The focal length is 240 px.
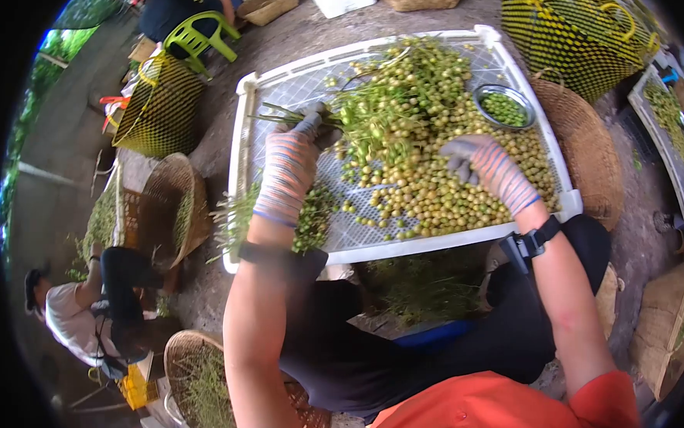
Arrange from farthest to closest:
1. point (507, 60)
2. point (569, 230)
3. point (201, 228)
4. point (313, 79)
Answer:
point (201, 228), point (313, 79), point (507, 60), point (569, 230)

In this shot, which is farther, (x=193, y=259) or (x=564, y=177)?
(x=193, y=259)

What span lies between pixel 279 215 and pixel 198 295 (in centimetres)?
98.8

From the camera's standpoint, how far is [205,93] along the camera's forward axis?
3.976 feet

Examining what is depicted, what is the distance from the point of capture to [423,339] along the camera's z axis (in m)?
0.45

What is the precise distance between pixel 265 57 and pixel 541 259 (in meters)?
1.64

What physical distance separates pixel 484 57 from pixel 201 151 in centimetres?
138.5

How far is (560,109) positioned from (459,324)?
0.85m

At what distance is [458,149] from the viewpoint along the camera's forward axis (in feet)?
1.00

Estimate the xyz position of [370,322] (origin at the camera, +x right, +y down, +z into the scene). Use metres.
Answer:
(0.087, 0.349, 0.703)

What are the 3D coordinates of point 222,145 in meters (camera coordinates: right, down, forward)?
(-0.640, -0.360, 1.115)

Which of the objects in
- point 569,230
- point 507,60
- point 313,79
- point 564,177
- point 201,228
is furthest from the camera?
point 201,228

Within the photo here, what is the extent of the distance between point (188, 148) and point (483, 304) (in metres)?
1.54

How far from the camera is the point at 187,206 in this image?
1.01 metres

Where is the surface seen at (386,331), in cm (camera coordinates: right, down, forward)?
(13.8, 38.2, 69.8)

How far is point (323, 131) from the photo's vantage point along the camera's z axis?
32.2 centimetres

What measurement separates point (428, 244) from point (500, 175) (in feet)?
0.63

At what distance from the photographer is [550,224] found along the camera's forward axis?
22.7 cm

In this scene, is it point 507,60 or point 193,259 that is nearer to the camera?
point 507,60

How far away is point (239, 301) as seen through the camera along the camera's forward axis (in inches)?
9.19

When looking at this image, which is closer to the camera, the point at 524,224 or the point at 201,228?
the point at 524,224

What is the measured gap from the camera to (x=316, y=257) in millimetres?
289

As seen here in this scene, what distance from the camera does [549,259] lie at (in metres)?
0.22
